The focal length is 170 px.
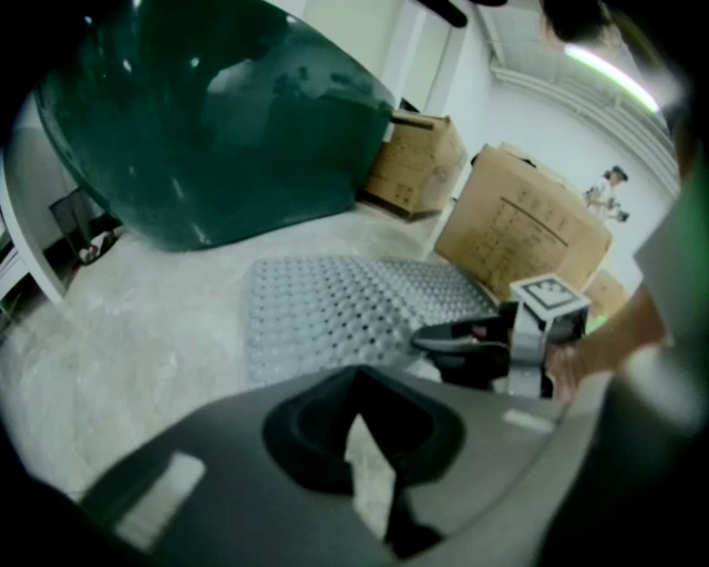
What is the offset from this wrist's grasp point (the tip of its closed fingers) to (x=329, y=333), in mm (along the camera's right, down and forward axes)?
(-49, 31, 159)

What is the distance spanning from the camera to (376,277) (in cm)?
34.0

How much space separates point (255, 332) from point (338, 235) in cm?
41.1

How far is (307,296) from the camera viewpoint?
0.329 metres

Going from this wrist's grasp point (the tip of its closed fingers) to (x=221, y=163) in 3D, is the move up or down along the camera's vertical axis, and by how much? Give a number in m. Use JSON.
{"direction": "up", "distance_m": 0.298}

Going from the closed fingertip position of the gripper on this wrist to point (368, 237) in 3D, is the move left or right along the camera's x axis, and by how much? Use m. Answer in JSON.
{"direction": "right", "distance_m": 0.044}

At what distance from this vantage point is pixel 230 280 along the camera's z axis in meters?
0.315

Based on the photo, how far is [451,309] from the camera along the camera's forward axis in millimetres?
398

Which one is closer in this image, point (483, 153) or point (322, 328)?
point (322, 328)

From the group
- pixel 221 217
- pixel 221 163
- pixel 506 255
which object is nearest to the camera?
pixel 221 163

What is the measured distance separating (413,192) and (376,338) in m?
0.754

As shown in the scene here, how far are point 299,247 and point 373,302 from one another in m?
0.294

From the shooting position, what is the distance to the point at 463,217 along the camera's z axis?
51.0 cm

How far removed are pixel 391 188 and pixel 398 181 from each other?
0.054m

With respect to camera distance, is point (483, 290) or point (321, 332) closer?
point (321, 332)

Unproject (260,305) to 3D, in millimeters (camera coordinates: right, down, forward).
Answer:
(-174, 41, 288)

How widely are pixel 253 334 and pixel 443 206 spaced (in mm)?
1400

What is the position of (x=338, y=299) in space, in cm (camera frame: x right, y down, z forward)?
(-2.9, 3.1, 31.1)

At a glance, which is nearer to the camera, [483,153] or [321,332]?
[321,332]

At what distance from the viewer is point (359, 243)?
1.792 ft

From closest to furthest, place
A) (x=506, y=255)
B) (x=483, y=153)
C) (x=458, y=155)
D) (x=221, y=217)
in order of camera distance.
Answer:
(x=221, y=217)
(x=483, y=153)
(x=506, y=255)
(x=458, y=155)

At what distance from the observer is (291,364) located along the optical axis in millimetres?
224

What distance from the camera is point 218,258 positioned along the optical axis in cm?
35.1

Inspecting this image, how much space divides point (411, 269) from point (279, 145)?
485 mm

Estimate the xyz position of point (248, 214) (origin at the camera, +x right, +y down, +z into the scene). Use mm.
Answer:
(-277, -182, 379)

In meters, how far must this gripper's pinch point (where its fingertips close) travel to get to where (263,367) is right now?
0.187

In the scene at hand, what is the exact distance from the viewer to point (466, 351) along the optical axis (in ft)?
0.463
